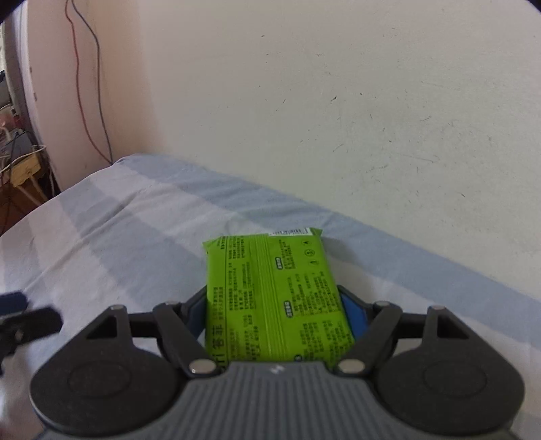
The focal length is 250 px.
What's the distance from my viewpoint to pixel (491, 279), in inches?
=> around 5.8 in
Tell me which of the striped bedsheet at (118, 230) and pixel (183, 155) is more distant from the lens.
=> pixel (183, 155)
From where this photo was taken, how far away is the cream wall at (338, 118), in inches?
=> around 6.7 in
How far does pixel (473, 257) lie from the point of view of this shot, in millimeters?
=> around 154 mm
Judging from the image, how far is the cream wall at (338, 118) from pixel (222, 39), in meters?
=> around 0.137 m
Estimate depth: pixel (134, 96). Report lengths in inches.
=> around 12.1 in
